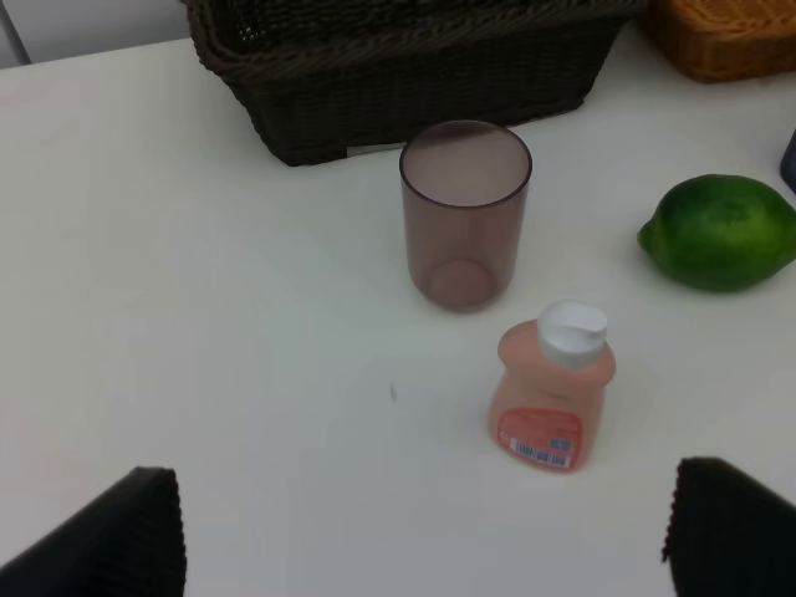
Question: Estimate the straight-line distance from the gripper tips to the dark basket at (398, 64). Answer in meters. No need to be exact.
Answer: Around 0.39 meters to the dark basket at (398, 64).

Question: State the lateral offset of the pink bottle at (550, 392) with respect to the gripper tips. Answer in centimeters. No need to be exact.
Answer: I'd say 6 centimeters right.

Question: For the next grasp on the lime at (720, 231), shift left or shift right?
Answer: Looks like right.

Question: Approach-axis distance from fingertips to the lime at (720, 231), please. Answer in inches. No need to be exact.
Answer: It's 12 inches.

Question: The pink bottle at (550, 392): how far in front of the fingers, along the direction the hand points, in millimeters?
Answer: Approx. 188 millimeters.

